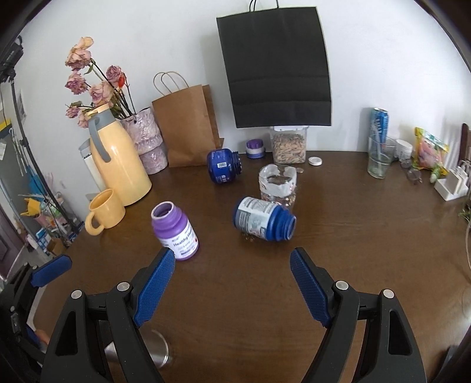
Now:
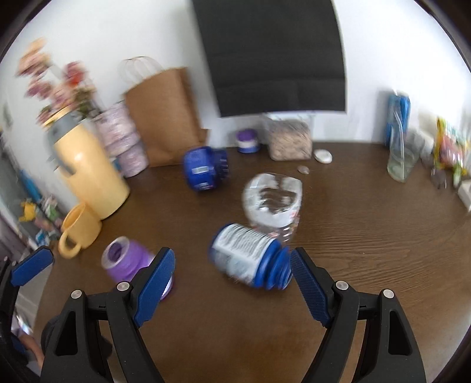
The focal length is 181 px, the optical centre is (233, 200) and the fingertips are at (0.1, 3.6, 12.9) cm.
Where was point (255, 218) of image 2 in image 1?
[265, 191]
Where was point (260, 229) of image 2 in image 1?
[269, 199]
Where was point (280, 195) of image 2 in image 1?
[282, 178]
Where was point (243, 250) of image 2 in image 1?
[258, 209]
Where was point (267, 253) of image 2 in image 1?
[274, 211]
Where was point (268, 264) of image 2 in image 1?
[275, 219]
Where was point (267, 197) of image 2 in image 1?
[273, 180]
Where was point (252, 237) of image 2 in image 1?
[263, 202]
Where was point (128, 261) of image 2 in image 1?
[171, 217]
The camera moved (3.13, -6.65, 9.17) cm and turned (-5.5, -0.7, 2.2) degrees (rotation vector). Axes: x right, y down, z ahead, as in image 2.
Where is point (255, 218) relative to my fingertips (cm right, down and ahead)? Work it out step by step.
In image 1: (265, 191)
Lens distortion: small
Corrected for the turn = (265, 191) rotated by (5.5, 0.7, -2.2) degrees = (267, 172)
Disparity in y = 172 - 218 = -46 px
Pixels from centre = 172 - 200 = -28 px
Depth = (focal length * move down - pixels from centre * move ahead) / disparity = (181 * (-6.65) - (-28) * 9.17) / (-46) = (-1203.65 - (-256.76)) / (-46) = -946.89 / (-46) = 20.6 cm
Right of the camera = (x - centre x) * depth / focal length = (255 - 233) * 20.6 / 181 = 2.5 cm
Down from the camera = (y - centre y) * depth / focal length = (218 - 200) * 20.6 / 181 = 2.0 cm
Offset = (right, down, depth) - fingertips = (2.5, 2.0, 20.6) - (0.1, 3.6, 12.9) = (2.4, -1.6, 7.7) cm
Between the fingers? no
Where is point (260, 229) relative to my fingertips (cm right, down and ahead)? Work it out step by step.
In image 1: (269, 199)
Lens distortion: small
Corrected for the turn = (269, 199) rotated by (5.5, 0.7, -2.2) degrees = (271, 180)
Disparity in y = 180 - 229 = -49 px
Pixels from centre = 180 - 200 = -20 px
Depth = (focal length * move down - pixels from centre * move ahead) / disparity = (181 * (-6.65) - (-20) * 9.17) / (-49) = (-1203.65 - (-183.4)) / (-49) = -1020.25 / (-49) = 20.8 cm
Right of the camera = (x - centre x) * depth / focal length = (260 - 233) * 20.8 / 181 = 3.1 cm
Down from the camera = (y - centre y) * depth / focal length = (229 - 200) * 20.8 / 181 = 3.3 cm
Offset = (right, down, depth) - fingertips = (3.1, 3.3, 20.8) - (0.1, 3.6, 12.9) = (3.0, -0.3, 7.9) cm
Between the fingers? no
